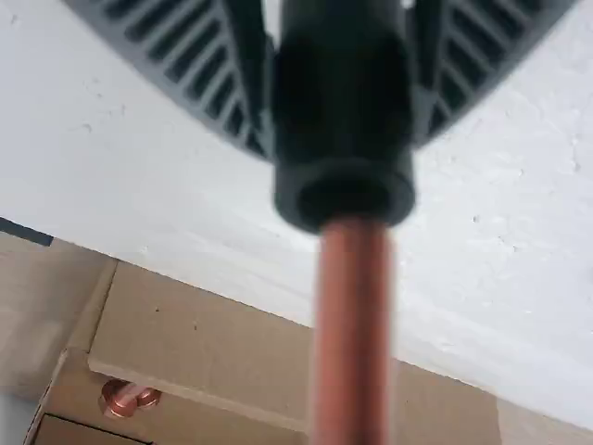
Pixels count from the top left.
Prompt: So how far away from us is pixel x=194, y=20 in this picture?
Response: 2.0 inches

Prompt: distance camera pixel x=208, y=25
Response: 2.1 inches

